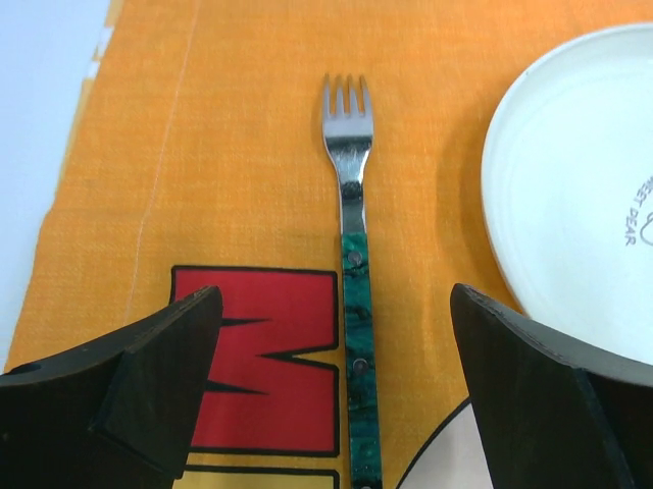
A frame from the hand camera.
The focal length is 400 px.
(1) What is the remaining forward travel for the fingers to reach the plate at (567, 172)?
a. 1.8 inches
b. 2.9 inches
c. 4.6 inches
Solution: b. 2.9 inches
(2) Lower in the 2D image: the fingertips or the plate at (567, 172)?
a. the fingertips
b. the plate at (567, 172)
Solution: a. the fingertips
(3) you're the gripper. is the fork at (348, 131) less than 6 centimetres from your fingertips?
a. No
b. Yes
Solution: a. No
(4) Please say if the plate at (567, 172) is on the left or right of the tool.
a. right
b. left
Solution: a. right
